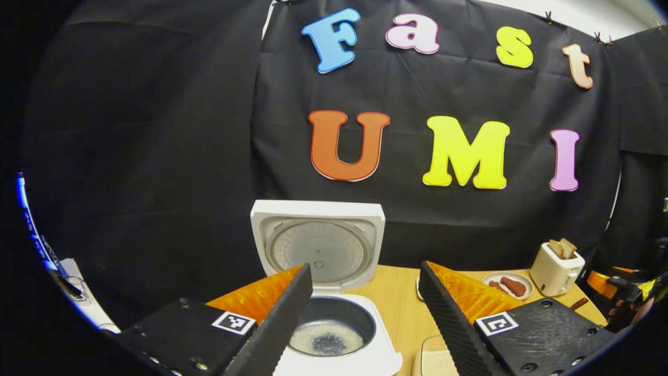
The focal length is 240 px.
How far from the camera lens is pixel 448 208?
83.9cm

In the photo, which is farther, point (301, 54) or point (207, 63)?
point (301, 54)

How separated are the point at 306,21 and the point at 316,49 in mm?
214

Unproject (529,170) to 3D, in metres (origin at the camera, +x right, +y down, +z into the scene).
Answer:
(0.769, -0.060, 0.684)

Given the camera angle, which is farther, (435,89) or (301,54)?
(301,54)

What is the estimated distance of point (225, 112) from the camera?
83.2 centimetres

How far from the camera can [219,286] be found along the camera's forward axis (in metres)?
0.867

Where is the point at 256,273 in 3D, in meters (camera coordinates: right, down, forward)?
(-0.393, 0.476, 1.036)

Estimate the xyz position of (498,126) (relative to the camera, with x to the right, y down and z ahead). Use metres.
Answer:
(0.632, -0.263, 0.711)

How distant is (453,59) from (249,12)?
969mm

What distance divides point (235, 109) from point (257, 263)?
78.7 cm

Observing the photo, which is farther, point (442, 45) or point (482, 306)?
point (442, 45)

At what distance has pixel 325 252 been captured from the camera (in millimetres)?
449

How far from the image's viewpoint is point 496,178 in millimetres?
753

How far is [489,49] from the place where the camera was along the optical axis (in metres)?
0.636

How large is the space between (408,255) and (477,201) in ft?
1.243

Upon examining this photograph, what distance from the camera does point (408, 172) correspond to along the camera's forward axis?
0.871 m

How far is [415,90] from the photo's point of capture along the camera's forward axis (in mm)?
801

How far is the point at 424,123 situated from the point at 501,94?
14.44 inches

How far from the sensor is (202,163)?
0.790m

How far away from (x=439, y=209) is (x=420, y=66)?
0.667 m
